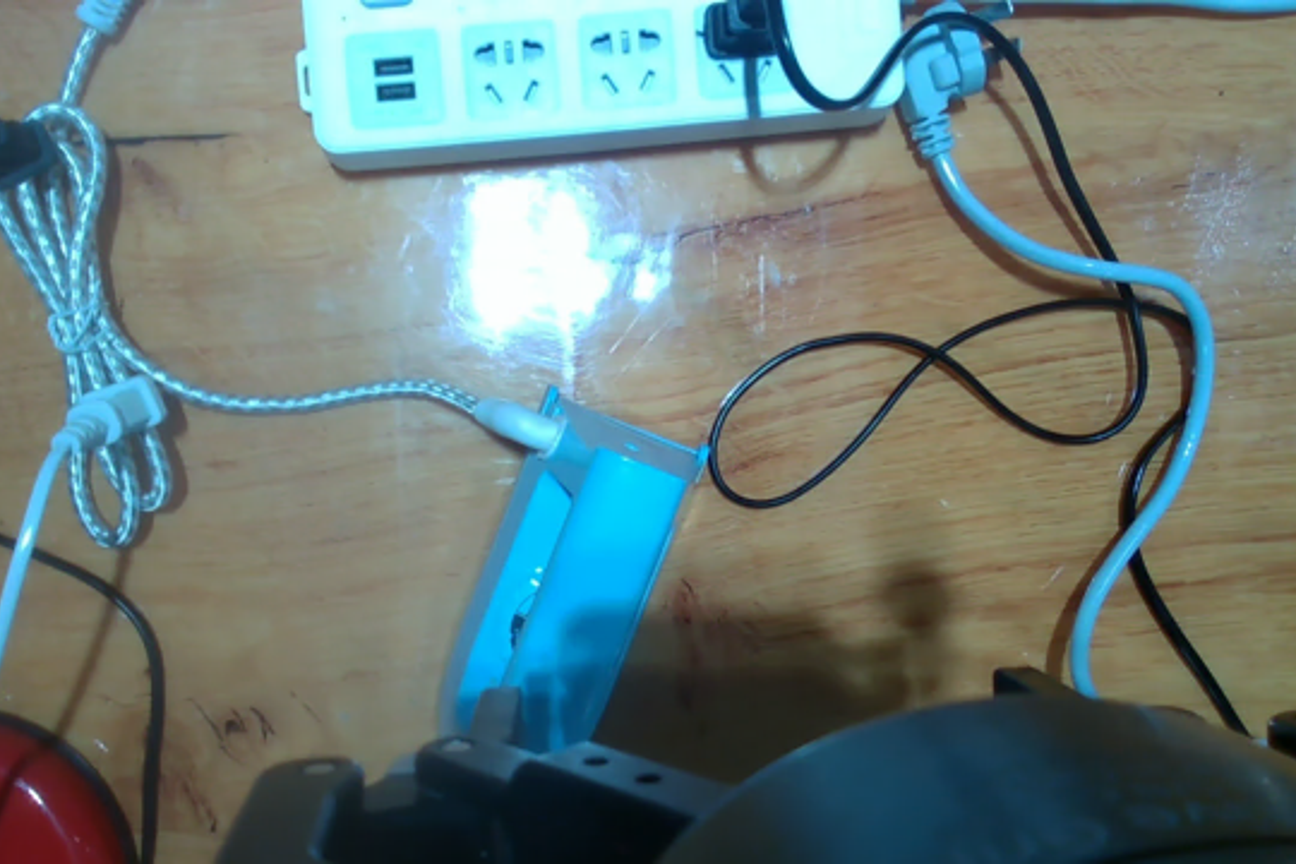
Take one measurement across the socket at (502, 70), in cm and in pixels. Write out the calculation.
Physical span ≈ 3.4 cm
Endpoints: (465, 73), (558, 68)
Apparent span = √((558 - 465)² + (73 - 68)²) = 93 px
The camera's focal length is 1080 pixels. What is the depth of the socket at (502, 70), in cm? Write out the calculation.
Distance from the camera = focal length · physical span / apparent span = 1080 · 3.4 / 93 = 39.5 cm
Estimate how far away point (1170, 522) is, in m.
0.43
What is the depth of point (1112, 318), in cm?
42.4
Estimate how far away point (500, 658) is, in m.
0.38
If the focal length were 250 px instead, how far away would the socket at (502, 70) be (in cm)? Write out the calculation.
Distance from the camera = focal length · physical span / apparent span = 250 · 3.4 / 93 = 9.1 cm
